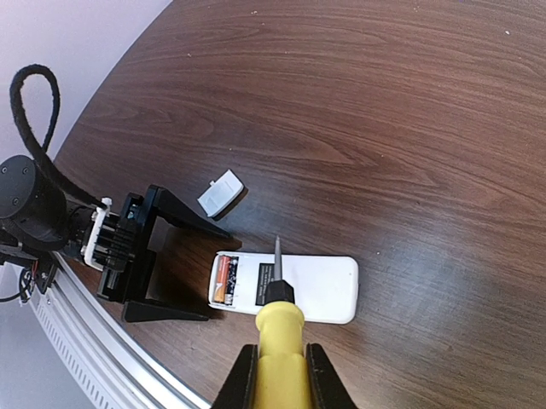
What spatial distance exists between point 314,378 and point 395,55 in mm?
353

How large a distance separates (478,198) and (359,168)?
11.6cm

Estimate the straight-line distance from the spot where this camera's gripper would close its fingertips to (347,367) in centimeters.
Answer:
14.6

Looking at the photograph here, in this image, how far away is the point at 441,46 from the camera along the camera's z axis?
287 mm

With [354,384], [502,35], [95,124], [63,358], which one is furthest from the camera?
[95,124]

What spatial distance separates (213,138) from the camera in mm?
345

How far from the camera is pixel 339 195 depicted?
0.858 ft

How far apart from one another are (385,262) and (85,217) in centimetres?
27.1

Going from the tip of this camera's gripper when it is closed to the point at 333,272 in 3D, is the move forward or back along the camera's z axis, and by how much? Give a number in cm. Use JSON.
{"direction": "forward", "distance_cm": 12.8}

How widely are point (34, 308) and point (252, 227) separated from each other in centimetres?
44.9

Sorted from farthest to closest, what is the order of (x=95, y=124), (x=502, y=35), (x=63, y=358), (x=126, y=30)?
(x=126, y=30), (x=95, y=124), (x=63, y=358), (x=502, y=35)

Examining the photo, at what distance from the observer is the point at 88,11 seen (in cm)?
49.3

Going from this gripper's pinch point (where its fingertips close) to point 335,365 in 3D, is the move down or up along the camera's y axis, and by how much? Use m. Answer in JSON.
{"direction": "down", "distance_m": 0.078}

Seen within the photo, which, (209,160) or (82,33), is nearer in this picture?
(209,160)

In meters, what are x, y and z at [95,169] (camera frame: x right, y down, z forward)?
(-0.306, -0.056, 0.422)

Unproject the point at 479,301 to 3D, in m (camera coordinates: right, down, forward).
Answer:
(0.163, 0.079, 0.185)

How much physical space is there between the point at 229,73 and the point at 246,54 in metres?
0.042

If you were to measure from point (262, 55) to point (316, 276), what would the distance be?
31.6cm

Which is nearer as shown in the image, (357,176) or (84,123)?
(357,176)

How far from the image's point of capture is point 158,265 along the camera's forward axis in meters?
0.302

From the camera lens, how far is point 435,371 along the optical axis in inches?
6.97

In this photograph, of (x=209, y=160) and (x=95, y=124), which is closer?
(x=209, y=160)

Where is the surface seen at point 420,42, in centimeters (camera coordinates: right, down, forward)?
(18.3, -20.5, 29.9)

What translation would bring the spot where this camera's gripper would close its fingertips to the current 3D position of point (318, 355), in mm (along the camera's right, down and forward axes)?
(11, -8, -13)

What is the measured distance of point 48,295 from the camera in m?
0.361

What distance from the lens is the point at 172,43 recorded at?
1.646ft

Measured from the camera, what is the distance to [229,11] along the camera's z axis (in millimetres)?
478
